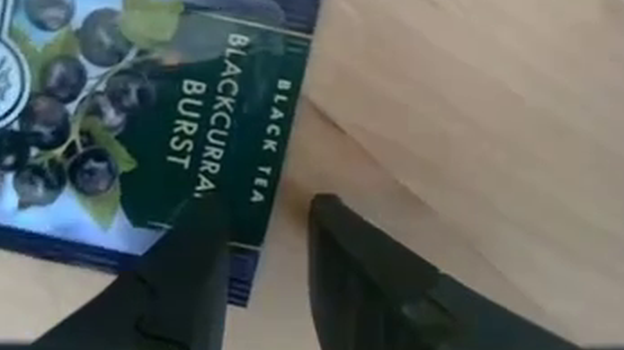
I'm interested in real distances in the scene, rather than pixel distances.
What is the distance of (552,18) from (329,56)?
0.037 metres

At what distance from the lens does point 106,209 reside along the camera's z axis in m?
0.100

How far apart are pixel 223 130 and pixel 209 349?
0.119 ft

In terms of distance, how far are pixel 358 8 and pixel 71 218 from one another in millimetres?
63

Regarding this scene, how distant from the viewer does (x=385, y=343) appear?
77 millimetres

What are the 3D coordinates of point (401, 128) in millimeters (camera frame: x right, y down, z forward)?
(15, -8, 105)

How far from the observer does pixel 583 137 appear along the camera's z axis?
105 mm

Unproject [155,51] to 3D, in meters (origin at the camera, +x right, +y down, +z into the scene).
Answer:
(-0.026, -0.021, 0.094)

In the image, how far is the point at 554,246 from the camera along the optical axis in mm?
109

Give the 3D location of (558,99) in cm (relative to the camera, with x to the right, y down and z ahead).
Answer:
(4.0, -1.3, 10.4)

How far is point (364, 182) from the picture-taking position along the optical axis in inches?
4.23

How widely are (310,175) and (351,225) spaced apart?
0.060 ft

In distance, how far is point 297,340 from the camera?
0.114 metres

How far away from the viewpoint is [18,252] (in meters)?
0.104

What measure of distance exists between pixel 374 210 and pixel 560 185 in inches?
1.22

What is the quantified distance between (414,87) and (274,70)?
0.025m

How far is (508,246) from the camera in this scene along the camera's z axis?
0.109 m

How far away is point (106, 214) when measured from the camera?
10.0cm
